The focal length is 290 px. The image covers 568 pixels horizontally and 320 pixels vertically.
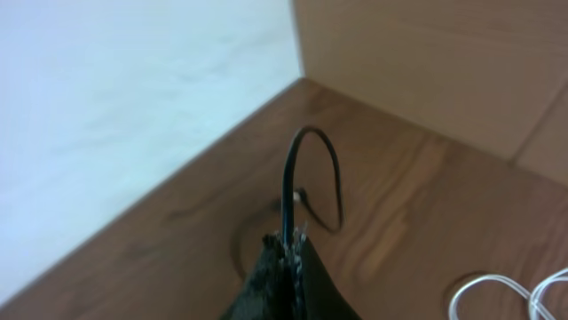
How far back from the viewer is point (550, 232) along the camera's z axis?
346mm

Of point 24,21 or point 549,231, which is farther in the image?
point 549,231

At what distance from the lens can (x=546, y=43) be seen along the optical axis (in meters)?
0.311

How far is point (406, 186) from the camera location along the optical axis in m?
0.420

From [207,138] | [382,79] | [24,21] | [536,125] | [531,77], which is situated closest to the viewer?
[24,21]

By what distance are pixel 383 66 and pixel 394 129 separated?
10.8 centimetres

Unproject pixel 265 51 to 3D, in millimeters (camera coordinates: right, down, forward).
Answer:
(-29, -199, 533)

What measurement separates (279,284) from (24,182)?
427 millimetres

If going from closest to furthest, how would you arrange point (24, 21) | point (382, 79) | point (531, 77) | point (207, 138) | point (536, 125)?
point (24, 21), point (531, 77), point (536, 125), point (382, 79), point (207, 138)

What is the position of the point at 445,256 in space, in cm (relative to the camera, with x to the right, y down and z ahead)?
(20.0, 11.9, 34.8)

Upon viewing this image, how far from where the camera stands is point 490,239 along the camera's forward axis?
0.352 metres

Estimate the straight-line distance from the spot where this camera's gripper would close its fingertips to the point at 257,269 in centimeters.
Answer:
2.6

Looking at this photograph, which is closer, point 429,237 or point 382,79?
point 429,237

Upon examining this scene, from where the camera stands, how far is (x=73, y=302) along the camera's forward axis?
0.384 m

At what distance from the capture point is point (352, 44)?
19.37 inches

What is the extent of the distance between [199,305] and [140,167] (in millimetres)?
230

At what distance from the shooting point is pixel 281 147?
0.512 meters

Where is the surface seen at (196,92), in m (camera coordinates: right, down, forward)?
(-0.138, -0.108, 0.469)

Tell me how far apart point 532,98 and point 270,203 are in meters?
0.367

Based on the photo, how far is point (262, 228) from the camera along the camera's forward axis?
413mm

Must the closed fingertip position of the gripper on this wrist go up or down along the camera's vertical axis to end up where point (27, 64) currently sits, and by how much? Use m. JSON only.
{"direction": "up", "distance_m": 0.136}

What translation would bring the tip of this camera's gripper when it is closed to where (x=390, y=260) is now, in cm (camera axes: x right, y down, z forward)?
(13.5, 9.2, 26.0)

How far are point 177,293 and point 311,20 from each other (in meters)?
0.492

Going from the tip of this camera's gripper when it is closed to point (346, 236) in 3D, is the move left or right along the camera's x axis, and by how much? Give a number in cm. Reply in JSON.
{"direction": "right", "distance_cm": 8.8}

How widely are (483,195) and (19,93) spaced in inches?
22.97

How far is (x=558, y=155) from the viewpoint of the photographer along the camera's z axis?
369mm

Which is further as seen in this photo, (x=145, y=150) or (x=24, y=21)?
(x=145, y=150)
